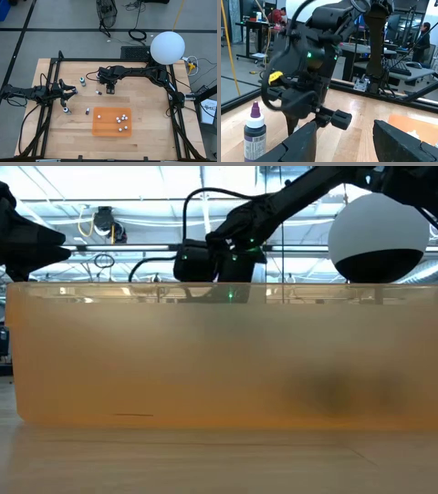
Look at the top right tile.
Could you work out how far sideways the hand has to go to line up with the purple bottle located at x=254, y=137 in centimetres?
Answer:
12.5 cm left
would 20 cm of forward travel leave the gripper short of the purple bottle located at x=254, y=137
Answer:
no
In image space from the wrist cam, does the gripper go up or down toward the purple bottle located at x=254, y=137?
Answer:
down
